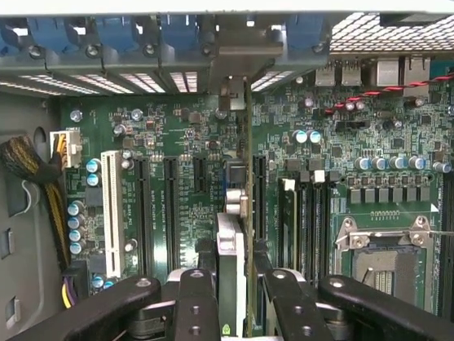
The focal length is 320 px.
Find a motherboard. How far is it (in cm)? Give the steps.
Location: (350, 170)
Endpoints: (69, 201), (446, 193)
Apparent size = sqrt((446 - 69)**2 + (201 - 193)**2) = 377 px
Real size ~ 27.8 cm
Depth = focal length * real size / apparent size = 320 * 27.8 / 377 = 23.6 cm
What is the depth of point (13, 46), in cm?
10.7
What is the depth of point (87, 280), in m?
0.226
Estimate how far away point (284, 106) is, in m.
0.228
